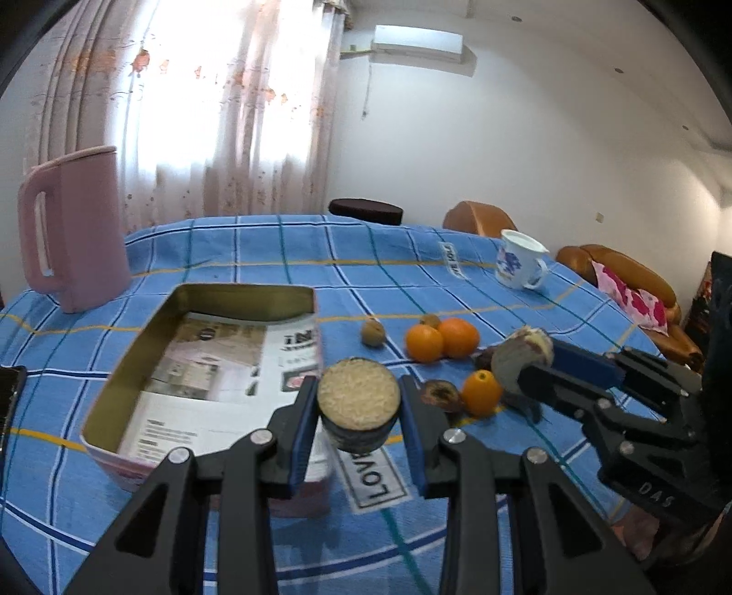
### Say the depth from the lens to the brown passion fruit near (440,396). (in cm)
About 19.8 centimeters

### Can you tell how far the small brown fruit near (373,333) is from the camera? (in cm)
About 26.8 centimeters

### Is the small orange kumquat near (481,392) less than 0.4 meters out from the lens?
Yes

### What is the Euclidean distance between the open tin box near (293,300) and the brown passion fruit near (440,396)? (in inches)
About 6.5 inches

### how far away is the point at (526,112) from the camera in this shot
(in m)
About 1.729 meters

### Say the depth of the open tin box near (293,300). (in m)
About 0.273 meters

